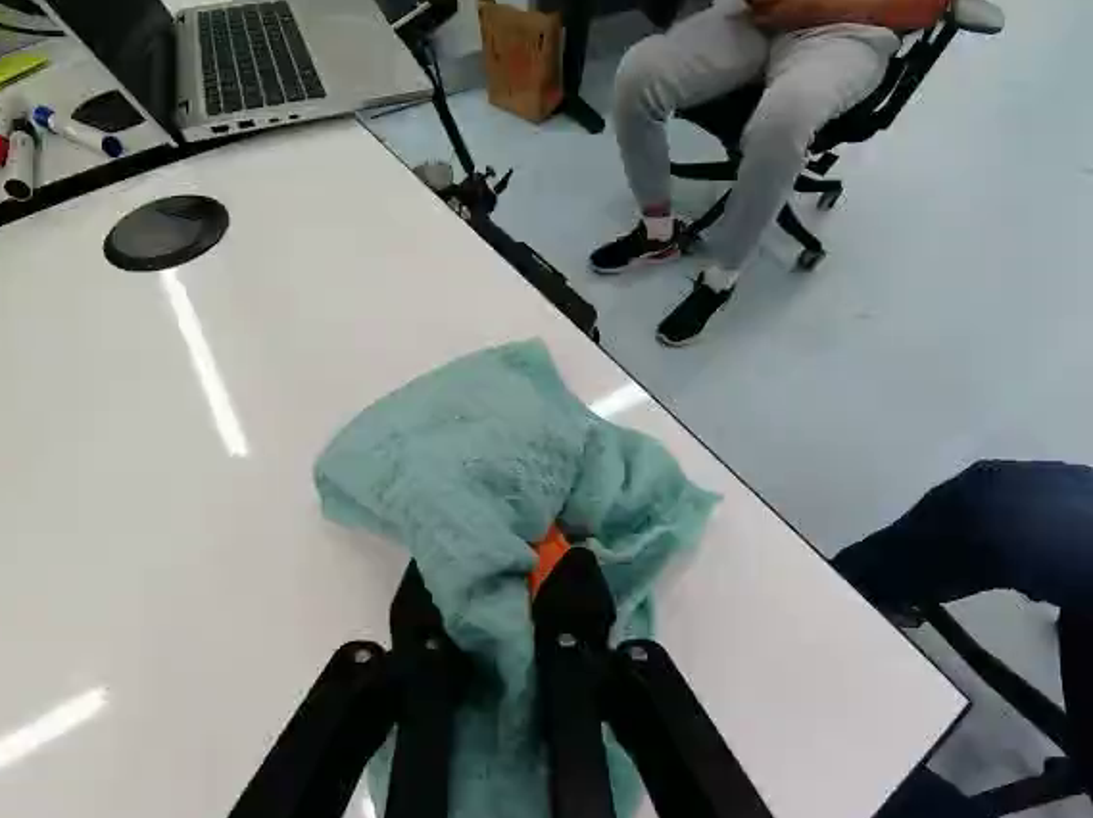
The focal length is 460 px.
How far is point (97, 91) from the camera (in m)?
0.448
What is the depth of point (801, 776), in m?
0.170
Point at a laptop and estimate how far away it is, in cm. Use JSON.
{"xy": [223, 68], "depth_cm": 43.5}
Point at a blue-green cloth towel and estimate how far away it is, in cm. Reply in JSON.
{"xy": [485, 452], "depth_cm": 12.7}
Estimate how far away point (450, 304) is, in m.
0.296
